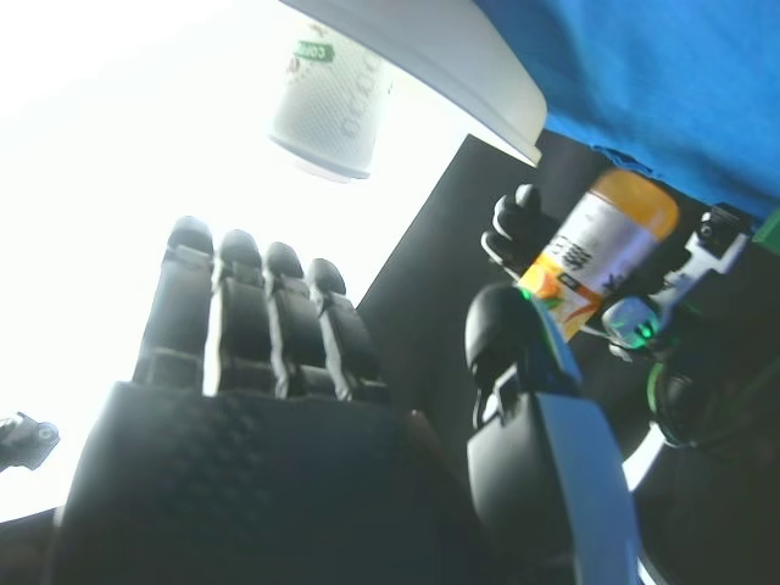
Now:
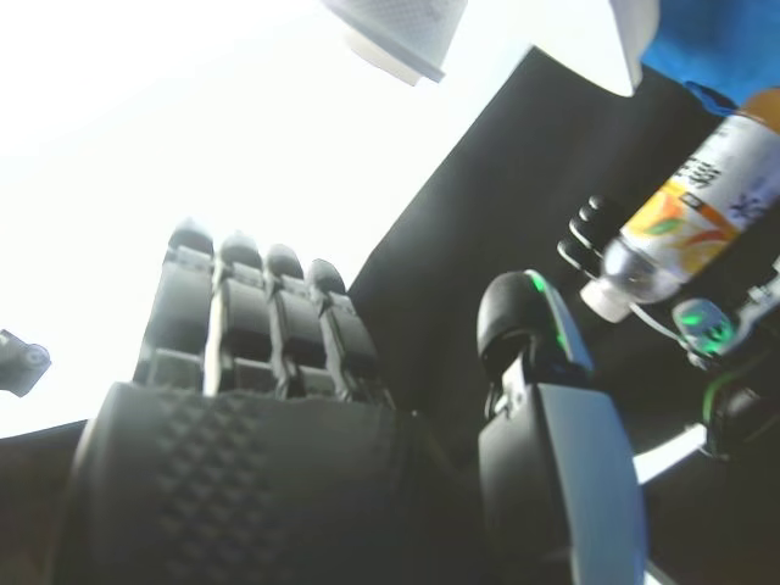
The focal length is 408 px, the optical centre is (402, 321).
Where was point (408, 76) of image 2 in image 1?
[340, 179]
